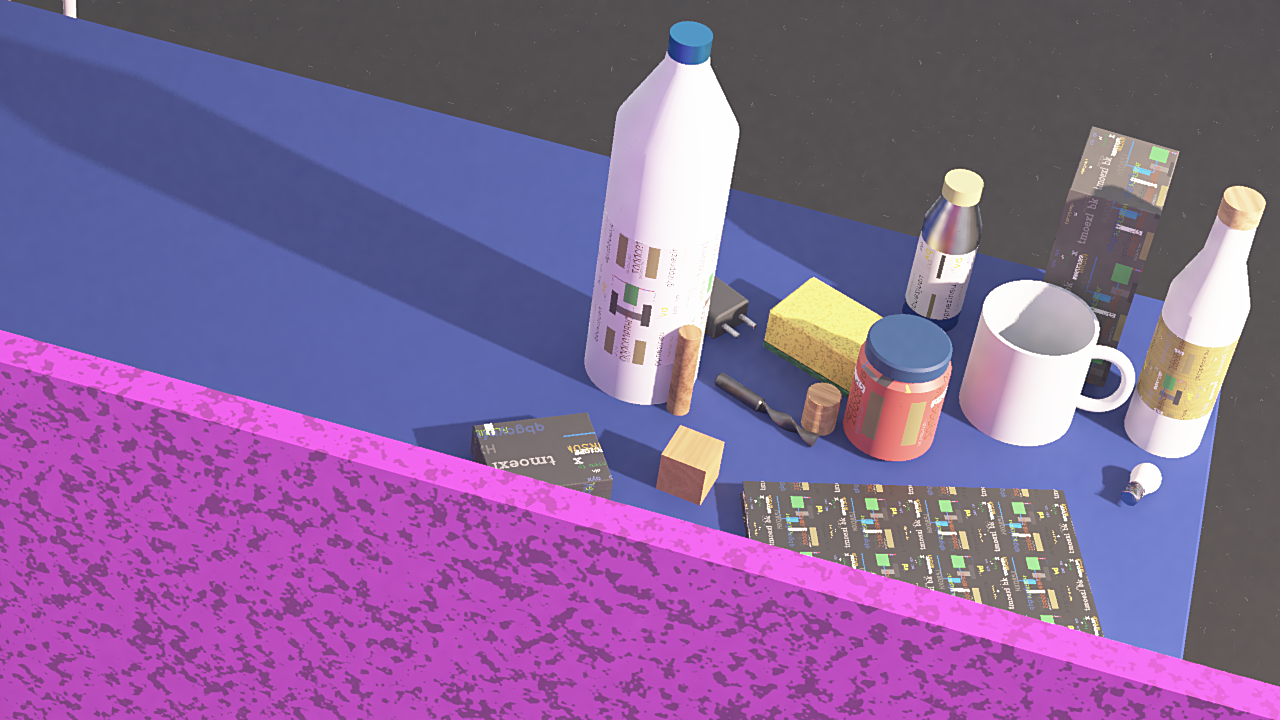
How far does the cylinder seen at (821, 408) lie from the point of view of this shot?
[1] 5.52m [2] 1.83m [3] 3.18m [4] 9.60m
2
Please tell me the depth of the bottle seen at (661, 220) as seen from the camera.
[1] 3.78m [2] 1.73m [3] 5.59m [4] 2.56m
2
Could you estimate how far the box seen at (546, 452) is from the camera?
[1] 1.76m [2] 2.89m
1
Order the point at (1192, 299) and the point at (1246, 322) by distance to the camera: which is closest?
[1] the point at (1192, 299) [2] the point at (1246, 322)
1
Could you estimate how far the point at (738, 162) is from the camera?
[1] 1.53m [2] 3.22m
2
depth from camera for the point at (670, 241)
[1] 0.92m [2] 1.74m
2
